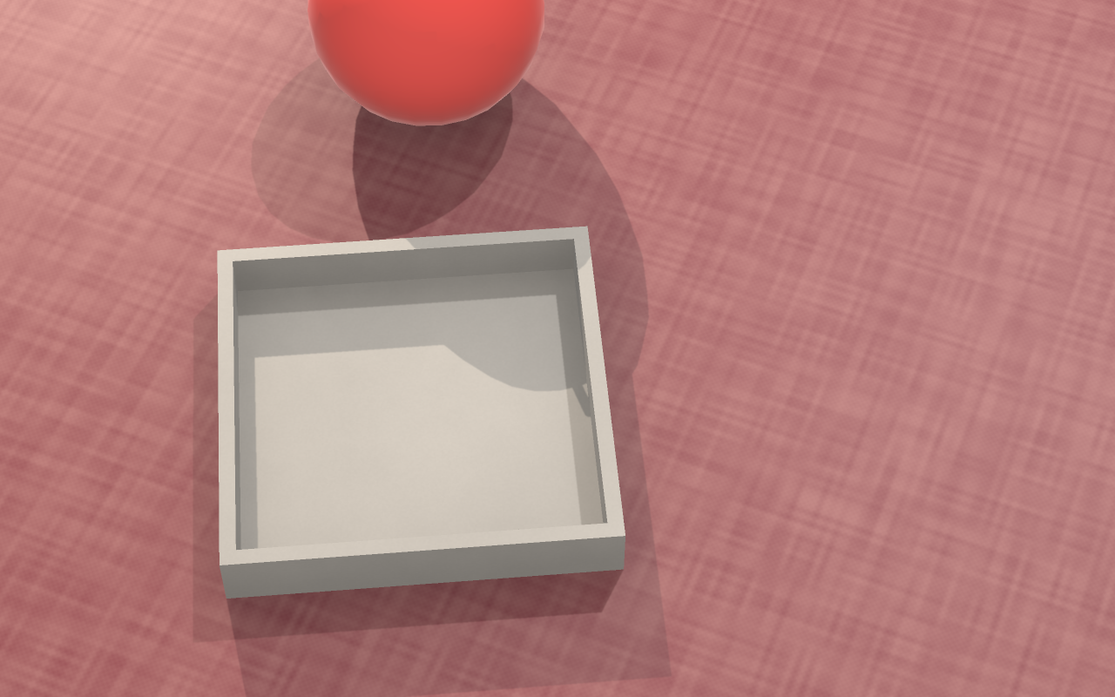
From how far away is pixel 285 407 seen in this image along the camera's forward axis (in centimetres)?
64.6

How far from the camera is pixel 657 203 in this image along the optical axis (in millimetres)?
692

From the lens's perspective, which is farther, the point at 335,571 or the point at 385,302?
the point at 385,302

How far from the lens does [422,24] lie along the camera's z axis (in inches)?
26.04

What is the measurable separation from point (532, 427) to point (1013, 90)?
190 millimetres

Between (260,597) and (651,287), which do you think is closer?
(260,597)

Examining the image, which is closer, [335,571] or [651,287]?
[335,571]

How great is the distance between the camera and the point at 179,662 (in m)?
0.603

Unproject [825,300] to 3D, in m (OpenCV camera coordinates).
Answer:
(0.075, -0.014, 0.672)

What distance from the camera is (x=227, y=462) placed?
0.619 meters

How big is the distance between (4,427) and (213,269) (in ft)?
0.245

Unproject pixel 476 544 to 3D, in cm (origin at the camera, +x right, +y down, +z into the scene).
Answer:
(-2.0, 4.9, 60.5)

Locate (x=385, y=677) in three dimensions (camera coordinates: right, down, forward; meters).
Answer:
(-0.043, 0.082, 0.601)

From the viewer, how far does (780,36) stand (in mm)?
731

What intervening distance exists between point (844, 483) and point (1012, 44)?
17.0cm

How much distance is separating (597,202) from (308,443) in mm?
116

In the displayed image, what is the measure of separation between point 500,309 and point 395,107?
67 millimetres

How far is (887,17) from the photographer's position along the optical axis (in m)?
0.736

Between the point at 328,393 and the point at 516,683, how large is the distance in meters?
0.101

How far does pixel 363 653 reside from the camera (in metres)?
0.605

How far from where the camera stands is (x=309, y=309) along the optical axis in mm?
665
